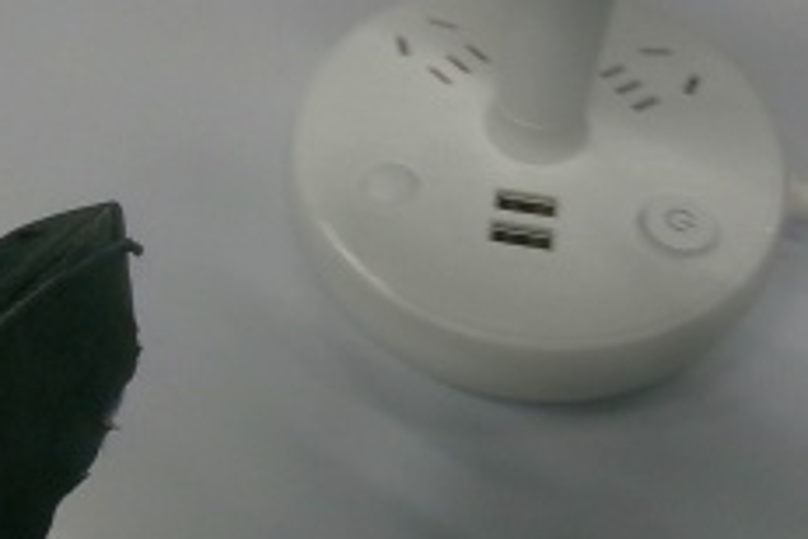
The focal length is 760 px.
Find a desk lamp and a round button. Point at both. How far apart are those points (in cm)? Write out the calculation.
Desk lamp: at (547, 187), depth ≈ 17.0 cm
Round button: at (680, 225), depth ≈ 16.3 cm
Difference in the image plane ≈ 2.9 cm
Depth difference = 17.0 − 16.3 = 0.7 cm
Total distance = √(difference in the image plane² + depth difference²) = √(2.9² + 0.7²) = 3.0 cm
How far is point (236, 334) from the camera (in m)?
0.18
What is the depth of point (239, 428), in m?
0.17
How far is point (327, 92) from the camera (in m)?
0.19
